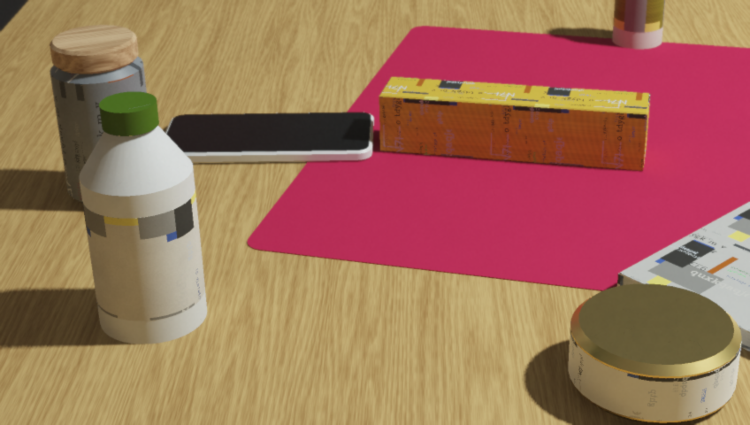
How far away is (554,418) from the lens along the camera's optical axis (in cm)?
63.5

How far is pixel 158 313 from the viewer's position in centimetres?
69.7

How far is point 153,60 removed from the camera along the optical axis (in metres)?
1.106

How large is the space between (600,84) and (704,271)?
324mm

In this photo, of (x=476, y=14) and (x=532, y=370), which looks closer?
(x=532, y=370)

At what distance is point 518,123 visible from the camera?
88.8 centimetres

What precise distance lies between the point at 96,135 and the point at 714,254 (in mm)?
393

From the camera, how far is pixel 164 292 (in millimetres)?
693

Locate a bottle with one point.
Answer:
[142,226]

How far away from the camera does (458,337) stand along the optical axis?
70.3 centimetres

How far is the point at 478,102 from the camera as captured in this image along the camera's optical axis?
0.889 meters

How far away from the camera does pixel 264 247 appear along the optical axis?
799mm

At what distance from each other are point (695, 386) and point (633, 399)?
0.099 ft

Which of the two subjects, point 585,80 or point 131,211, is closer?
point 131,211

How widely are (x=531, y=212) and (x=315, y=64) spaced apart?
1.062 feet

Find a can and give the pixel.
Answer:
(654, 353)

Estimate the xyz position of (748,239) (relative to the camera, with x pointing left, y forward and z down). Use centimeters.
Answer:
(-22.4, 76.8, 1.6)

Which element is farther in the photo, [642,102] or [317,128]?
[317,128]

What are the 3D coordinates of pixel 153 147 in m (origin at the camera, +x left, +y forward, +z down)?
(0.116, 0.671, -0.034)
